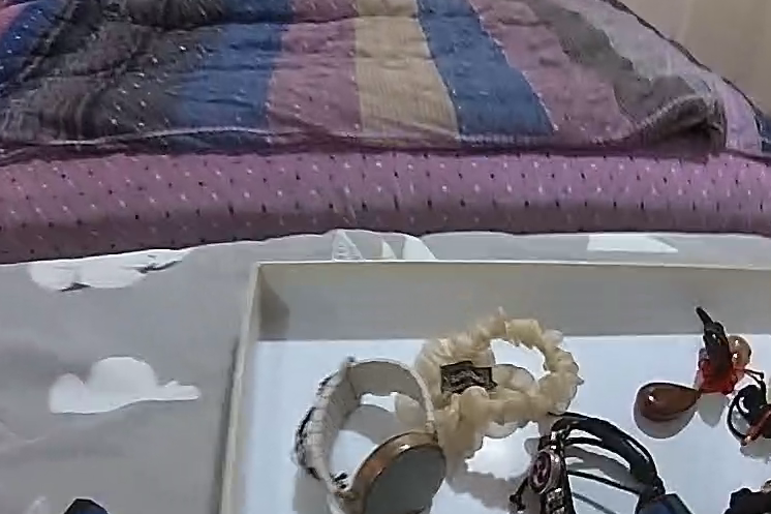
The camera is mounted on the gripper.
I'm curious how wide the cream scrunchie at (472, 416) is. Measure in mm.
71 millimetres
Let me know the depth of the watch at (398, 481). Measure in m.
0.24 metres
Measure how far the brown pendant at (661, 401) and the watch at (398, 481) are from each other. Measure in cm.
15 centimetres
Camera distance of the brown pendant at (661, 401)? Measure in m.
0.30 metres
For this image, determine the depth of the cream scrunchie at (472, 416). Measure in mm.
275 millimetres
